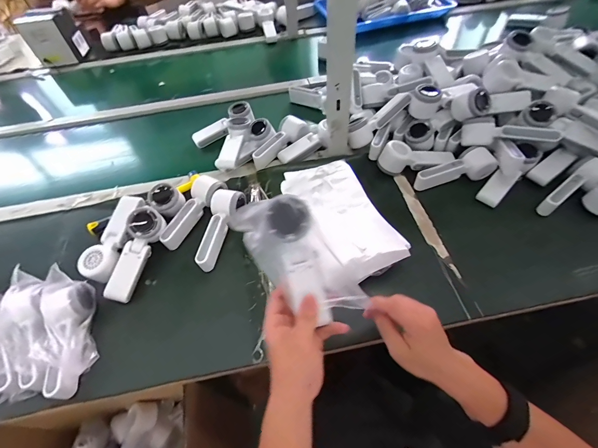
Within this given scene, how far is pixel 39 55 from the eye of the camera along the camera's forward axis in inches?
39.94

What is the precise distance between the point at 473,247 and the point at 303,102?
57.0cm

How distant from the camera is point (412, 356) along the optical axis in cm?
35.9

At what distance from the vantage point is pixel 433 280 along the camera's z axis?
20.56 inches

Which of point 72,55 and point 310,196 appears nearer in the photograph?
point 310,196

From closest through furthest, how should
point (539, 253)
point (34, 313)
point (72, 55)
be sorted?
point (34, 313) → point (539, 253) → point (72, 55)

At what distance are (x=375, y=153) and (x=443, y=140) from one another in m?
0.152

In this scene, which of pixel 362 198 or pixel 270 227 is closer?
pixel 270 227

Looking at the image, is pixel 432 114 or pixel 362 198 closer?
pixel 362 198

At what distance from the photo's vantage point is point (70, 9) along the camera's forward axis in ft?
3.882

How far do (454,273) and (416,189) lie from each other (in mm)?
197

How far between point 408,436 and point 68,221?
79.1 cm

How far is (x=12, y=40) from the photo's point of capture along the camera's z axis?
1.185 m

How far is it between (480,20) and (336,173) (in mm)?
1177

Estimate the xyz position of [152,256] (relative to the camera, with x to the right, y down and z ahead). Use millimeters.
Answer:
(-278, 63, 565)

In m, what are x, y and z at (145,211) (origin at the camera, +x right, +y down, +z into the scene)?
(-0.281, -0.023, 0.542)

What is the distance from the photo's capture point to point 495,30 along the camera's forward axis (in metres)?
1.715

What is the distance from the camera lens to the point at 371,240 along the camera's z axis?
508 mm

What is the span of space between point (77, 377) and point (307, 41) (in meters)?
1.169

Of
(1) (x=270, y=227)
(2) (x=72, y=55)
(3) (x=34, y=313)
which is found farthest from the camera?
(2) (x=72, y=55)

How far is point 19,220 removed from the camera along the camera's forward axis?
25.83 inches

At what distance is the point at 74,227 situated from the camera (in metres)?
0.627

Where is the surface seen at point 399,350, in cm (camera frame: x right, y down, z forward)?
(12.3, 15.6, 36.5)
